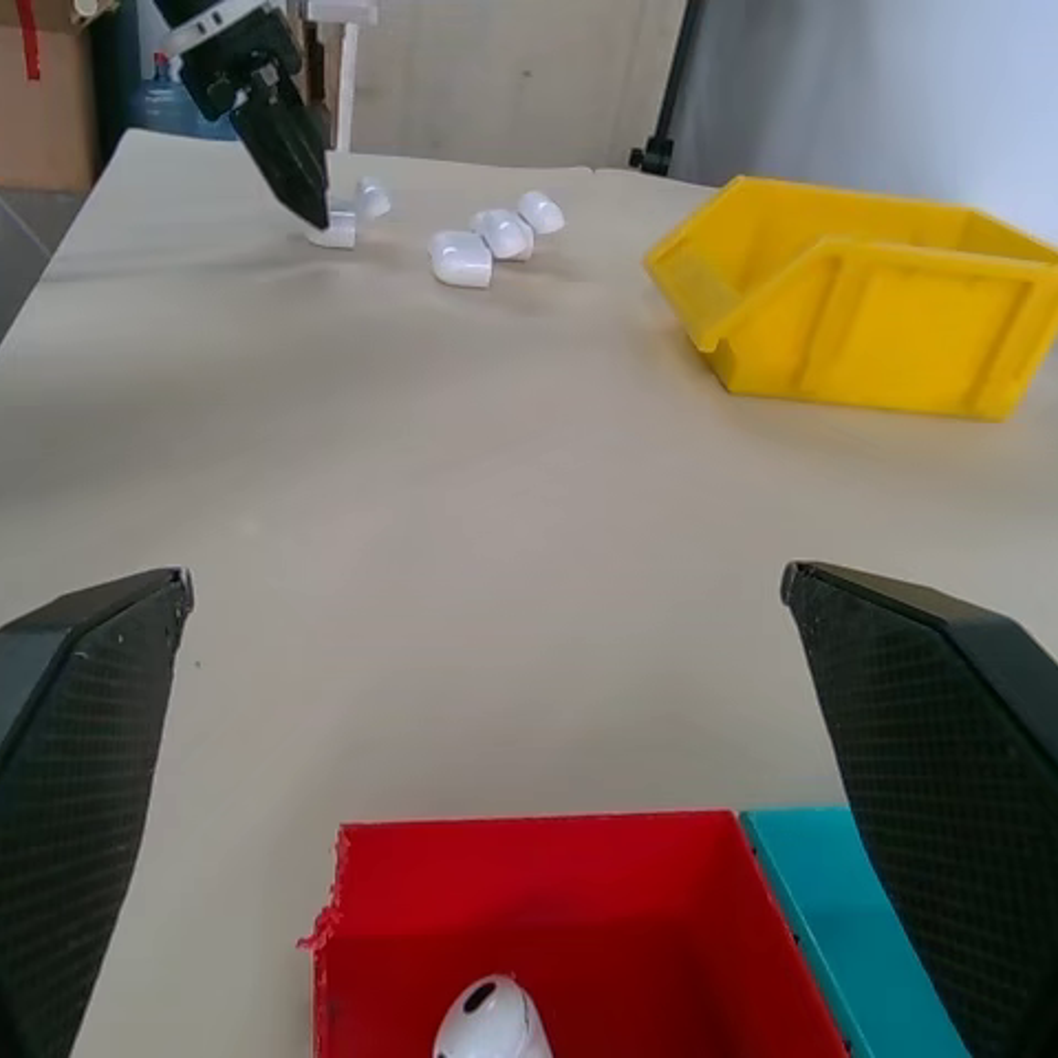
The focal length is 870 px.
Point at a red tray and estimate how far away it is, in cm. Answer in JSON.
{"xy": [530, 926], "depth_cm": 17.6}
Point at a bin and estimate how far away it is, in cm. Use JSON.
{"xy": [882, 298], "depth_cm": 40.1}
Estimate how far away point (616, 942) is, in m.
0.176
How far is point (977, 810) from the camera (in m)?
0.069
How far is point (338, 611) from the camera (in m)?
0.255
